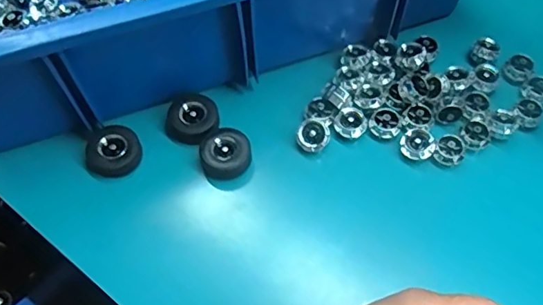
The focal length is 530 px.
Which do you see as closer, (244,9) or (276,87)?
(244,9)

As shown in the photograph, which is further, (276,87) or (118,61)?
(276,87)

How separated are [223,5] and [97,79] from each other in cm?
11.4

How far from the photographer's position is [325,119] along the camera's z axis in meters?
0.412

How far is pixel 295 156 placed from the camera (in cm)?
41.7

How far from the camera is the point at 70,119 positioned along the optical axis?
41.1cm

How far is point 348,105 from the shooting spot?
415 millimetres

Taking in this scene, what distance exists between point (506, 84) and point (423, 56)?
0.079 meters

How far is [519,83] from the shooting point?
1.439ft

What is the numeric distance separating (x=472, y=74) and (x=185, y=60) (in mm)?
233

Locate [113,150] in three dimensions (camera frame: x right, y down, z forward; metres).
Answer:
(-0.117, -0.001, 0.404)

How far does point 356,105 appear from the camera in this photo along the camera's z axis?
0.417m

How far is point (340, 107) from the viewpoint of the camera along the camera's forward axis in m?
0.414

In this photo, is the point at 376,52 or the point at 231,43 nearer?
the point at 231,43

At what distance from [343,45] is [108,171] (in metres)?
0.217

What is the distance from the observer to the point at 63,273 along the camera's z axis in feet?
1.907

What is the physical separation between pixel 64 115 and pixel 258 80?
150 mm

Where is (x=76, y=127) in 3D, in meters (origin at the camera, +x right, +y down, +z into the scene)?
(-0.150, -0.019, 0.419)

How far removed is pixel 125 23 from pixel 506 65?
1.023ft

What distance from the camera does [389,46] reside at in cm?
44.7

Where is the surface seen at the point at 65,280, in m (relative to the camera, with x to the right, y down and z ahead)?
(-0.221, 0.138, 0.580)
